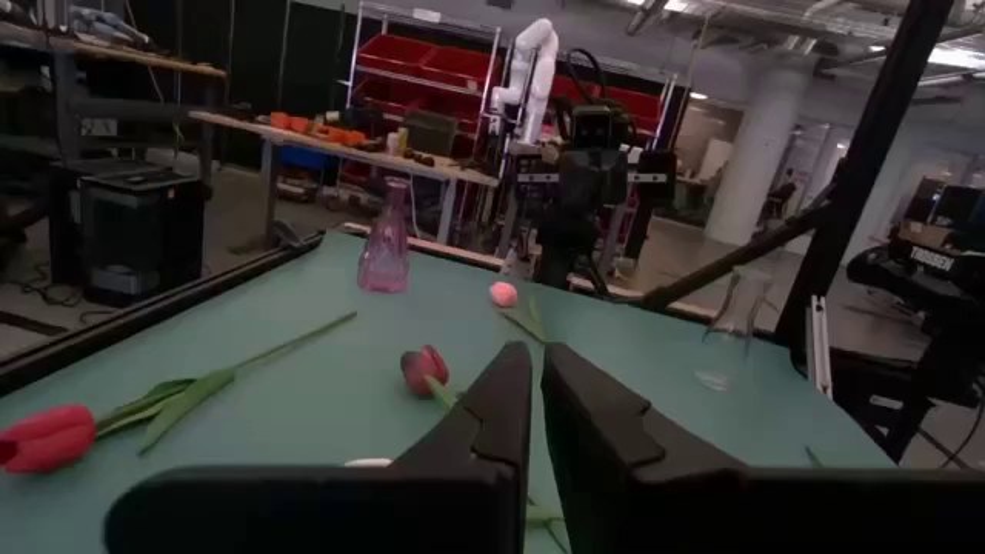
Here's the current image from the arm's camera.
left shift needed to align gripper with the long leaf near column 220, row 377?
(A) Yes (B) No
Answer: A
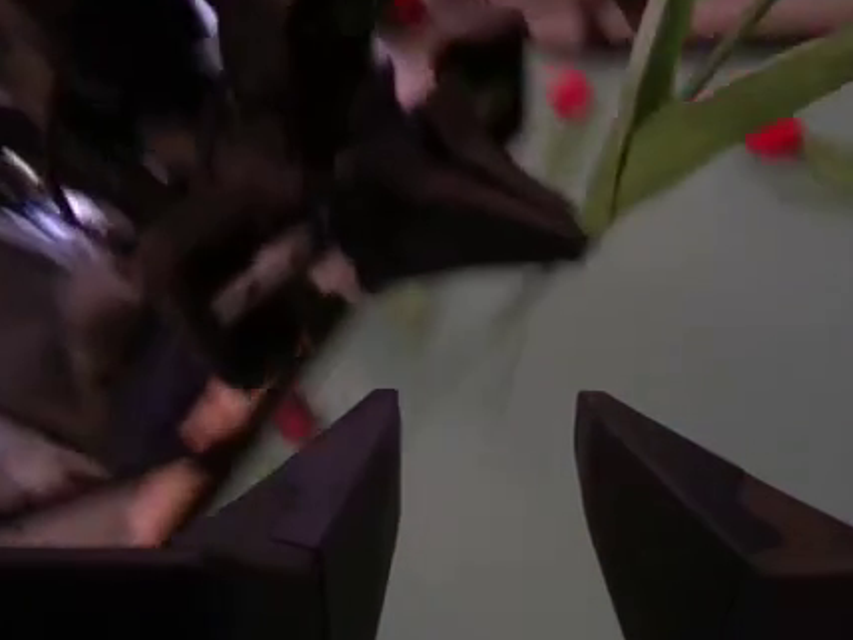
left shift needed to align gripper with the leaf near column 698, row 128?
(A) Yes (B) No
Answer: B
